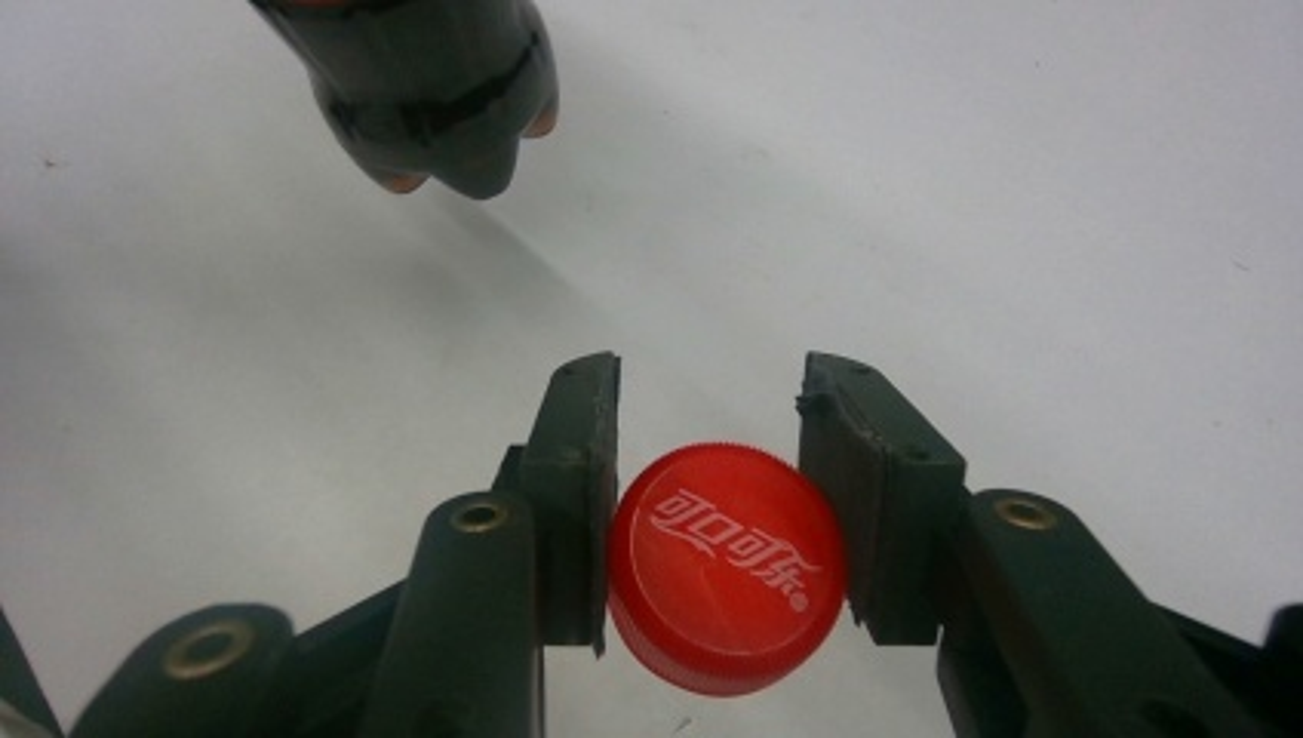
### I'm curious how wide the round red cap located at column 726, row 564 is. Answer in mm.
25 millimetres

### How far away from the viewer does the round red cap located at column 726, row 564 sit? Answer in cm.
6.9 centimetres

